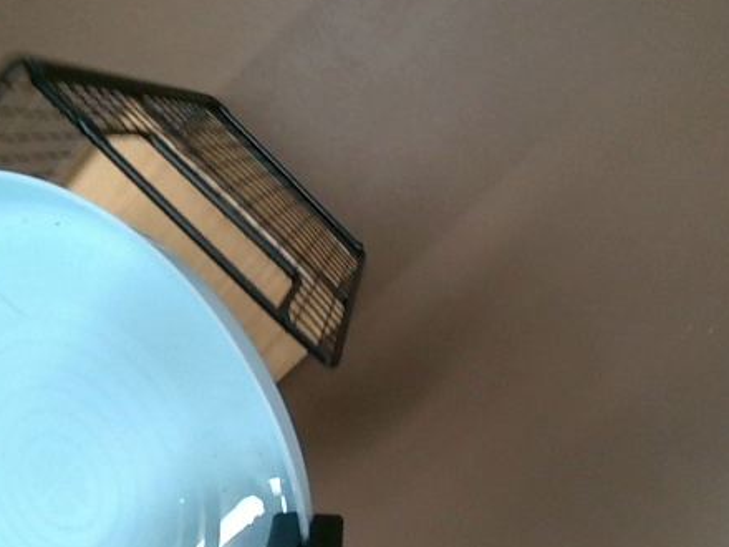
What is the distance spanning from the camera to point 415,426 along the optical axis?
0.515m

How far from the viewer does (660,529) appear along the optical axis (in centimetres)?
52.4

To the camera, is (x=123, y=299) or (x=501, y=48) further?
(x=501, y=48)

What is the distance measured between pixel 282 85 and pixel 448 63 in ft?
0.383

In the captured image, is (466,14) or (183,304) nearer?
(183,304)

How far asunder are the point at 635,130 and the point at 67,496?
0.423 m

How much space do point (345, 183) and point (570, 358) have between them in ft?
0.720

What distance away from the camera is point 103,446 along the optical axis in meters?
0.187

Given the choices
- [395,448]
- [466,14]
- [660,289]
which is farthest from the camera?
[395,448]

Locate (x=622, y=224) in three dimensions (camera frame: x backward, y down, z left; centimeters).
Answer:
(-47.3, -3.5, -18.7)

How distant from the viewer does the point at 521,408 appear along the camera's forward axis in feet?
1.662

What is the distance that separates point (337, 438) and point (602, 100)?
1.061 feet

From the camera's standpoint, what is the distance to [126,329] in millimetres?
176

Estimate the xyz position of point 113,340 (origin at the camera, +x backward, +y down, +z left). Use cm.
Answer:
(-17.8, 1.9, 7.1)

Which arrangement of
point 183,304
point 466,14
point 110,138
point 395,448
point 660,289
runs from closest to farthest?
1. point 183,304
2. point 110,138
3. point 466,14
4. point 660,289
5. point 395,448

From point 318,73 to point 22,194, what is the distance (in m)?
0.322

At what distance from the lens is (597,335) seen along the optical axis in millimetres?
491

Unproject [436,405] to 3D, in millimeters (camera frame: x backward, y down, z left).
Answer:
(-509, 106, -58)

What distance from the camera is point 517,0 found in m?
0.445

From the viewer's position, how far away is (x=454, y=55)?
45.4 centimetres

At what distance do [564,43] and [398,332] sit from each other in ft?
0.769

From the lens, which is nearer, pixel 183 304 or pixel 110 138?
pixel 183 304

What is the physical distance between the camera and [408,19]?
1.479 ft
